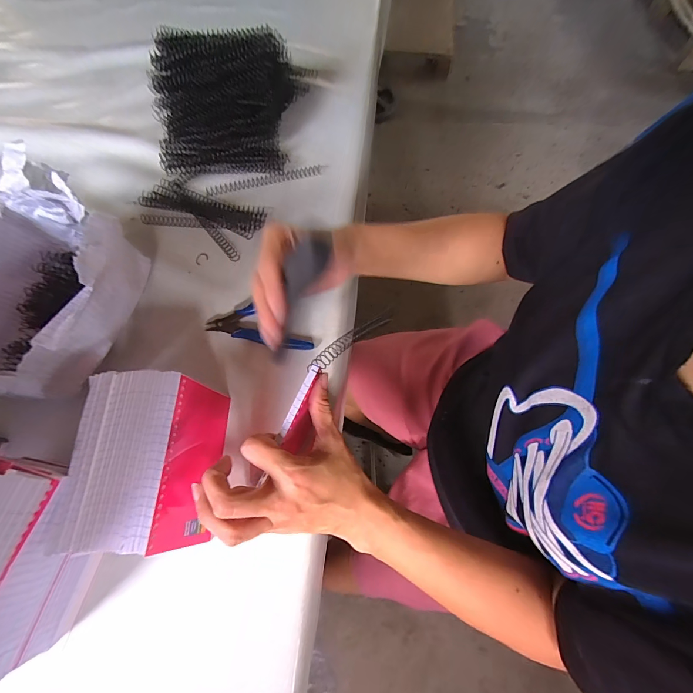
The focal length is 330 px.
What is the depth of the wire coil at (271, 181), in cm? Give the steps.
Edges: (205, 192), (322, 167)
Physical size ≈ 17.1 cm
Size in pixels = sqrt((322 - 205)^2 + (192 - 167)^2) = 120 px
Depth = focal length * physical size / size in pixels = 330 * 17.1 / 120 = 47.0 cm
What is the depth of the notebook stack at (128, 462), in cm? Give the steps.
Edges: (140, 370), (140, 555)
Physical size ≈ 15.7 cm
Size in pixels = 555 - 370 = 185 px
Depth = focal length * physical size / size in pixels = 330 * 15.7 / 185 = 28.0 cm
